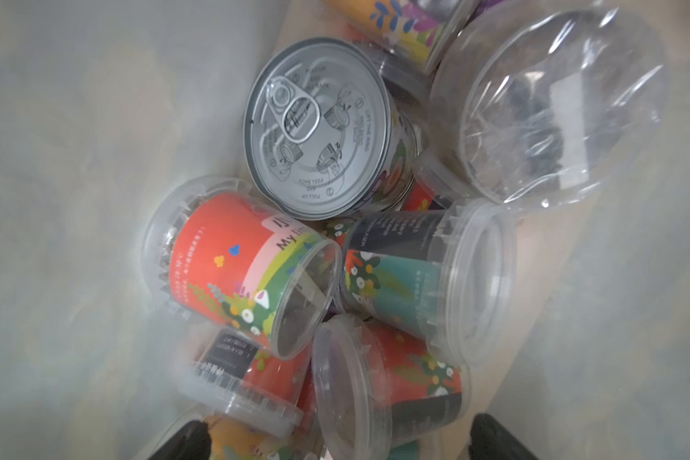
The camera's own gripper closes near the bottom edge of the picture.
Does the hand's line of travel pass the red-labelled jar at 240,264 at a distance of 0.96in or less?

no

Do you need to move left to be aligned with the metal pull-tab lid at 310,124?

yes

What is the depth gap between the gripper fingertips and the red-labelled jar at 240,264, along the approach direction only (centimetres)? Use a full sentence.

Along the tool axis, the red-labelled jar at 240,264 sits beyond the tool tip by 5.5cm.

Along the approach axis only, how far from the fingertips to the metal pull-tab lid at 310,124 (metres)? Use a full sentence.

The fingertips would come level with the metal pull-tab lid at 310,124 after a forward move of 0.096m.

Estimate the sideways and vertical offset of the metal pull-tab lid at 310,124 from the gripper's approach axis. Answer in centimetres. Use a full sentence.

The sideways and vertical offset from the gripper's axis to the metal pull-tab lid at 310,124 is 1.6cm to the left and 7.8cm up.

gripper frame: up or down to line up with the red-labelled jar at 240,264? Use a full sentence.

In the gripper's frame, pointing straight at the red-labelled jar at 240,264 requires the gripper to move up.

